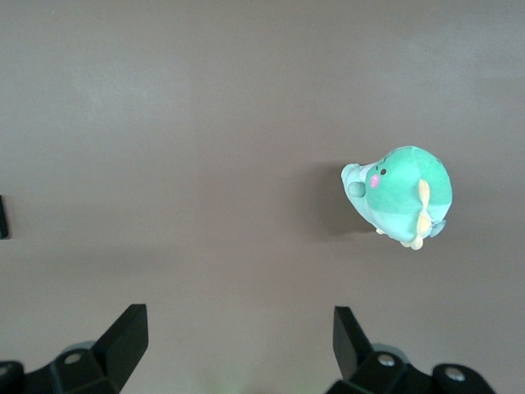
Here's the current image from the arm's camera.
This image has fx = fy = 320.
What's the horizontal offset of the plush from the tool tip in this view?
Right 7 inches
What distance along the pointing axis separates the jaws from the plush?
9 inches
